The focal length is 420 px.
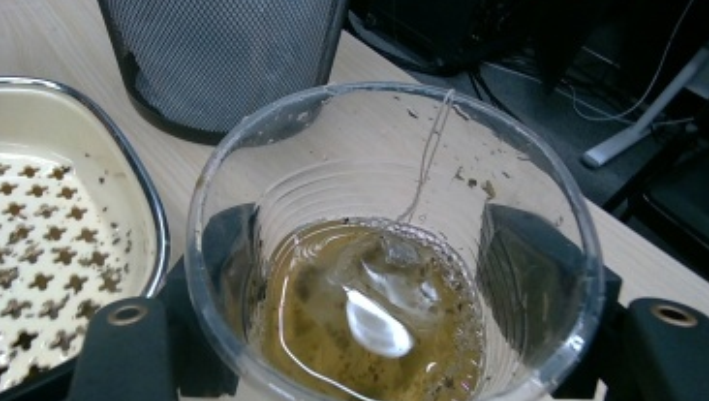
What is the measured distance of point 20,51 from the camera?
15.04 inches

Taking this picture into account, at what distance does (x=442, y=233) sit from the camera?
0.467 feet

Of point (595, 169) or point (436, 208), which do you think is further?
point (595, 169)

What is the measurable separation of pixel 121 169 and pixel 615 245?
38.0 cm

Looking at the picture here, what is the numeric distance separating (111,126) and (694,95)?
1.99 metres

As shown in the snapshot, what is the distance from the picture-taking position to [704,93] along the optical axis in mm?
1536

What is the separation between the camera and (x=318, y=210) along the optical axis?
141 millimetres

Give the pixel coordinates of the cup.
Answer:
(388, 264)

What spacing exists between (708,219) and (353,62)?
0.69 metres

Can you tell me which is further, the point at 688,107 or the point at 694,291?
the point at 688,107

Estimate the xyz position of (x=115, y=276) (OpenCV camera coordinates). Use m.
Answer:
(-0.085, 0.027, 0.145)

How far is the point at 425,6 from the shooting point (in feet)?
5.33

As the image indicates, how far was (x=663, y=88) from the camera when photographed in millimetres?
1731

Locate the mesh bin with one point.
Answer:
(221, 39)

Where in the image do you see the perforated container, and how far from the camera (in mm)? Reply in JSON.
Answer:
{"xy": [18, 235], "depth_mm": 149}

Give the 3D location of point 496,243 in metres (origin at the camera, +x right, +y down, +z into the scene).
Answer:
(0.038, 0.012, 0.116)

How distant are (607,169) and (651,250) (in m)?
1.36

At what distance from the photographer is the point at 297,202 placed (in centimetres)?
13.2

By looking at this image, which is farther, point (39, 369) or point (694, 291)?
point (694, 291)

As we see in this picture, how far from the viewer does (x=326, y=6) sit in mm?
305
